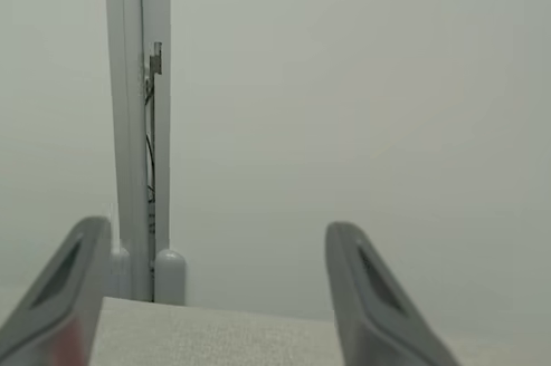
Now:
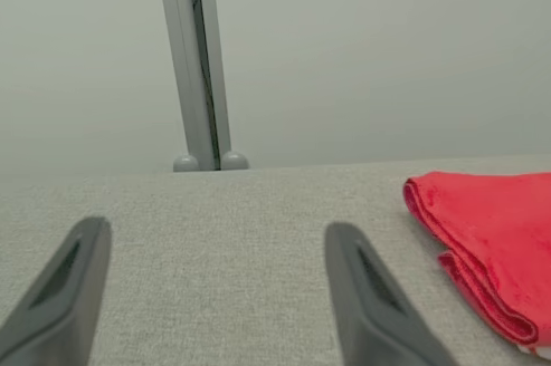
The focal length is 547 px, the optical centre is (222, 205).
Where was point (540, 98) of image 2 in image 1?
[514, 246]
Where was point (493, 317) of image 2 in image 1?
out of view
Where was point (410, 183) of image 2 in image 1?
out of view
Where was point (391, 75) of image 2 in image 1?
[354, 196]
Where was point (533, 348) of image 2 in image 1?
out of view
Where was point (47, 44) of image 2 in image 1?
out of view
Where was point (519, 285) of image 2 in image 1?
out of view
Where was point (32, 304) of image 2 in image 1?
on the gripper
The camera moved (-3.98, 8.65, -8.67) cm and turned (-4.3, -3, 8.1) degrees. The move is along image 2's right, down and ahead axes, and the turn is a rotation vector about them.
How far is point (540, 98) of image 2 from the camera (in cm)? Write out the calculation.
In image 1: (514, 246)
Lens distortion: small
Without the rotation = (514, 246) rotated by (4.3, 3, -8.1) degrees = (552, 161)
Parallax in y = 161 - 98 = 63 px
Pixels from centre = 161 - 205 = -44 px
Depth = (focal length * move down - pixels from centre * move ahead) / parallax = (547 * 8.65 - (-44) * (-8.67)) / 63 = (4731.55 - 381.48) / 63 = 4350.07 / 63 = 69.0 cm
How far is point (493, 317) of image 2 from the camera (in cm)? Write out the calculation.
In image 1: out of view, so can't triangulate
Estimated depth ≈ 27.2 cm
